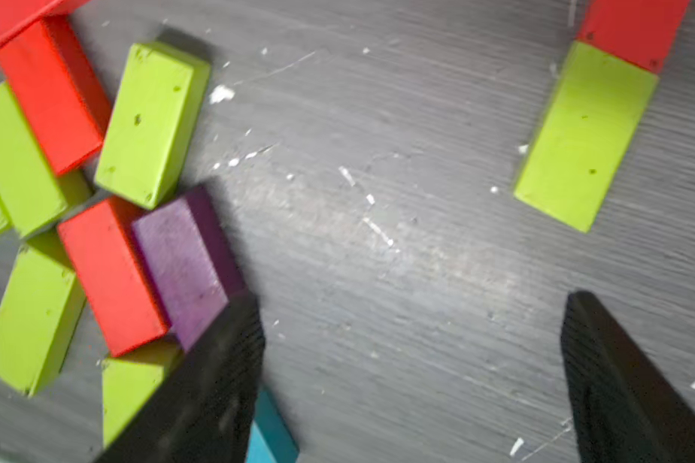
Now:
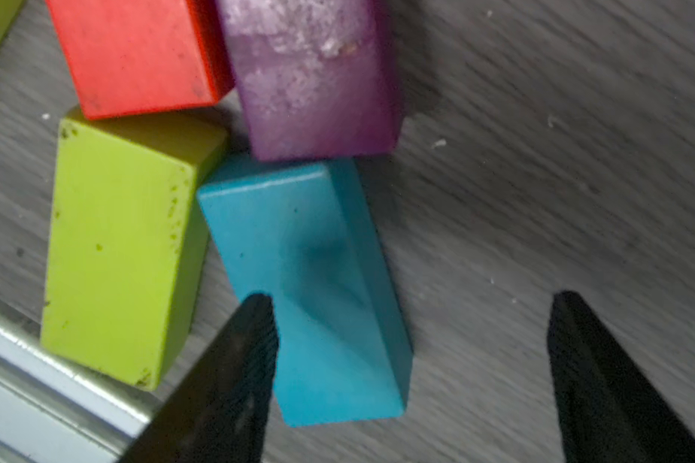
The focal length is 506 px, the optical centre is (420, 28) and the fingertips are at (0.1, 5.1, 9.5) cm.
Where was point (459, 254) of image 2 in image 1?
[302, 381]
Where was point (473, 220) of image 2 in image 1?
[303, 359]
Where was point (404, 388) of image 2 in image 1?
out of view
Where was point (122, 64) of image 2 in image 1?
[124, 324]
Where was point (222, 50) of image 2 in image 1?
[163, 307]
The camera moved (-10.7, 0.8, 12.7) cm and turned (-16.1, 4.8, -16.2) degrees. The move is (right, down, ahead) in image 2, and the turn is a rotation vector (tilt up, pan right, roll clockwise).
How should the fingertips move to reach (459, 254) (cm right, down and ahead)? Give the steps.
In image 1: (302, 381)
Lens distortion: small
With the camera's turn undone = (302, 381) rotated by (16.1, -4.8, 16.2) degrees = (208, 163)
Parallax in x = 208 - 459 = -251 px
Pixels from centre = 208 - 420 = -212 px
Depth = (focal length * move right - pixels from centre * move ahead) / parallax = (506 * (-10.7) - (-212) * 12.7) / (-251) = (-5414.2 - (-2692.4)) / (-251) = -2721.8 / (-251) = 10.8 cm
Right of the camera: about 0.8 cm
Down from the camera: about 4.5 cm
Offset = (right, down, depth) - fingertips = (0.8, 4.5, 10.8) - (0.1, 5.1, 9.5) = (0.7, -0.6, 1.3) cm
Would the fingertips close on that exact spot? maybe
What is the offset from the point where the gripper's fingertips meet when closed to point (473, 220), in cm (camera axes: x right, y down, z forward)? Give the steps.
In image 1: (303, 359)
Lens distortion: small
With the camera's turn undone = (303, 359) rotated by (16.1, -4.8, 16.2) degrees = (213, 146)
Parallax in x = 213 - 473 = -260 px
Pixels from centre = 213 - 420 = -207 px
Depth = (focal length * move right - pixels from centre * move ahead) / parallax = (506 * (-10.7) - (-207) * 12.7) / (-260) = (-5414.2 - (-2628.9)) / (-260) = -2785.3 / (-260) = 10.7 cm
Right of the camera: about 1.1 cm
Down from the camera: about 3.8 cm
Offset = (right, down, depth) - fingertips = (1.1, 3.8, 10.7) - (0.1, 5.1, 9.5) = (1.0, -1.3, 1.2) cm
Would the fingertips close on that exact spot? no
